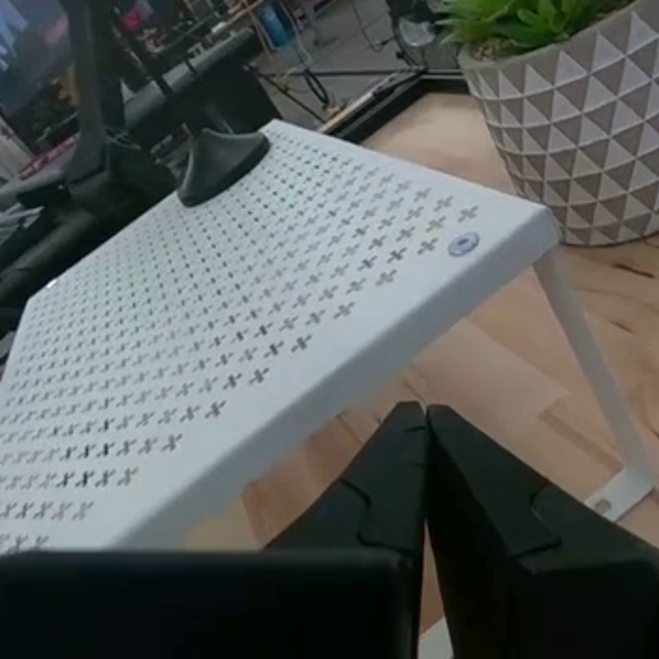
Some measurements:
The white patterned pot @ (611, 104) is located 261 mm from the end effector's fingertips.
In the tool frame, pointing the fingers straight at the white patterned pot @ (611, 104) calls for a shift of 112 mm right and 52 mm up.
